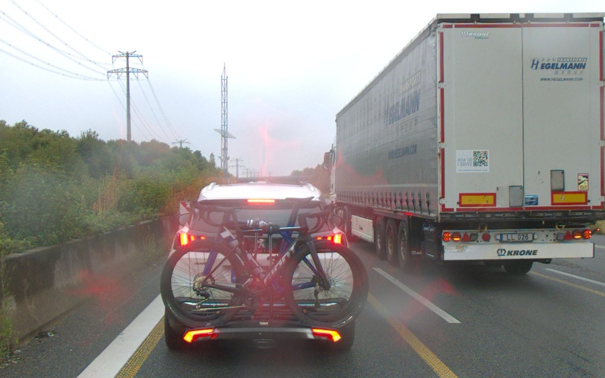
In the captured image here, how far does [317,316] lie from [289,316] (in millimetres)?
327

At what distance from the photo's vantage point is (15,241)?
807 cm

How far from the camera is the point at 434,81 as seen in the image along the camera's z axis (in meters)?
10.7

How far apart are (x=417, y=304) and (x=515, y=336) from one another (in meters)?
2.40

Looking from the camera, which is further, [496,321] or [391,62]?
[391,62]

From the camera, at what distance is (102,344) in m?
6.92

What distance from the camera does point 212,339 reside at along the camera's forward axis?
17.5 ft

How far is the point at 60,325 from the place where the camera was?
782 cm

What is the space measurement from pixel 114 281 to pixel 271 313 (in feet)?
18.3

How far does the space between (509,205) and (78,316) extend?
242 inches

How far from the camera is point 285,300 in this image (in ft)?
18.3

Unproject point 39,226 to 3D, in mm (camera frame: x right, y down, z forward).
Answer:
(-3316, 452, 8740)

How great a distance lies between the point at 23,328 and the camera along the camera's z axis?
22.6 ft

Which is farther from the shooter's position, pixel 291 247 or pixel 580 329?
pixel 580 329

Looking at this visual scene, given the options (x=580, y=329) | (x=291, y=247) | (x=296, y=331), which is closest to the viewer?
(x=296, y=331)

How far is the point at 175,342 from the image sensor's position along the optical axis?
5305mm

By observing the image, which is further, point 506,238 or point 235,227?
point 506,238

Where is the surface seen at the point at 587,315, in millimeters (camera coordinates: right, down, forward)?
(3520, 1492, 8815)

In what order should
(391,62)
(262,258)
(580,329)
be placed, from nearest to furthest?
(262,258)
(580,329)
(391,62)

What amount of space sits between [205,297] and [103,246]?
17.3 feet

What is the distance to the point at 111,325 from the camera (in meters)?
7.93

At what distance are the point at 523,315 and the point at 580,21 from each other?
4350 mm

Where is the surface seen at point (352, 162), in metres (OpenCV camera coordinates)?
(1.45, -0.72, 20.31)
